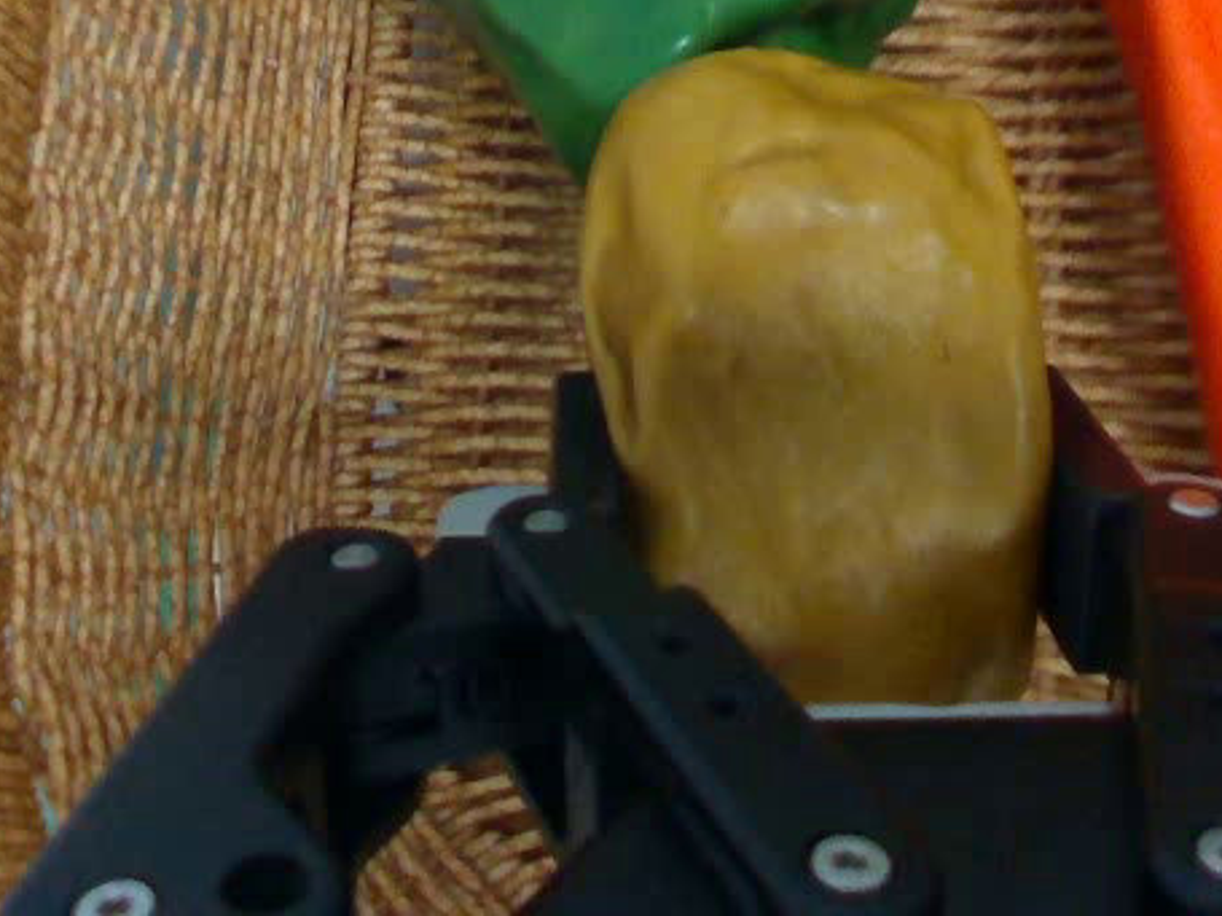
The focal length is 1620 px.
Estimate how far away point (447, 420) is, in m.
0.28
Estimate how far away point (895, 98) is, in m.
0.18
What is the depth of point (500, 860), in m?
0.27
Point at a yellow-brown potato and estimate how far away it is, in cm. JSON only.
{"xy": [815, 278], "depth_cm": 16.2}
